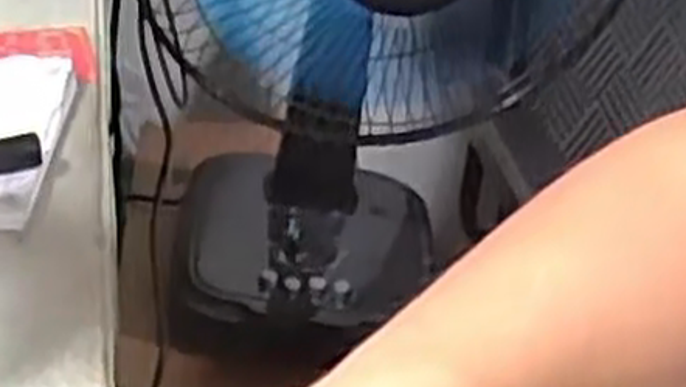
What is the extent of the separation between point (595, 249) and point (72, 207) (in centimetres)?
19.5

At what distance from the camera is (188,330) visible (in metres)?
0.852

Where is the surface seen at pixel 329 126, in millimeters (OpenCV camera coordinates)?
(-9, -43, 783)

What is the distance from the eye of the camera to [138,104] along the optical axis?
1.189 m

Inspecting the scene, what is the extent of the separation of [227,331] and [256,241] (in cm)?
18.6

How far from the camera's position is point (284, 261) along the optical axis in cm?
88.1

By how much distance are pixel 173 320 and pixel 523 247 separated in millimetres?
534

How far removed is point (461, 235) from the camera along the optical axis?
1.273 metres

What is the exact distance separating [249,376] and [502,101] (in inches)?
10.19

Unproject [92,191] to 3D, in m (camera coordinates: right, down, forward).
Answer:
(-0.094, -0.001, 0.450)

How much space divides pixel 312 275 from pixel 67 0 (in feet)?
1.159

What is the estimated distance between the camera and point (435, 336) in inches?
12.53

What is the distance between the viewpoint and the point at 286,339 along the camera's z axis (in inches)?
33.79

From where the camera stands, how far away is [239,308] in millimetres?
856

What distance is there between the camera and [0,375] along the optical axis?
36.3cm

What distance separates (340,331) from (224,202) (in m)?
0.223

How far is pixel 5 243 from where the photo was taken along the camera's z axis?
16.46 inches

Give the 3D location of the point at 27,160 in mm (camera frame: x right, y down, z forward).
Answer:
(-118, -12, 446)
